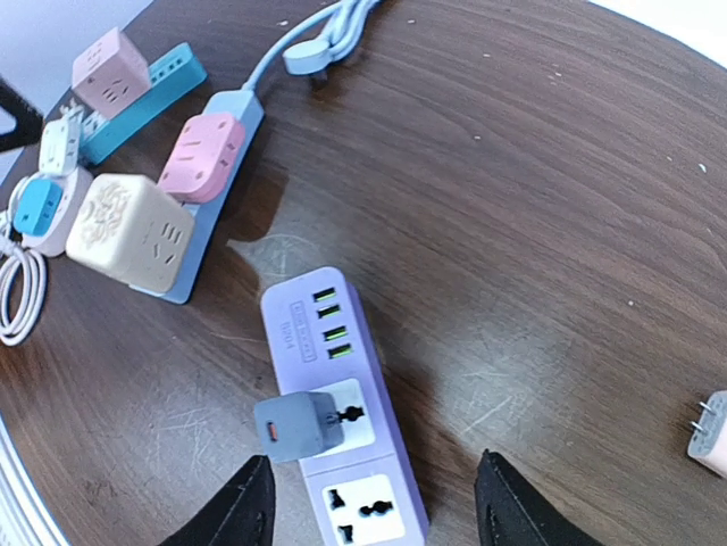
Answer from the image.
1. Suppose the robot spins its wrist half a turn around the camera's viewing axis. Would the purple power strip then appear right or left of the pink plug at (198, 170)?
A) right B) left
B)
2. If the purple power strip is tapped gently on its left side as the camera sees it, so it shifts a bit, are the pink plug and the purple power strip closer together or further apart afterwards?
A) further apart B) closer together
A)
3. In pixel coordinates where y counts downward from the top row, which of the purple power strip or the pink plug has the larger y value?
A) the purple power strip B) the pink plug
A)
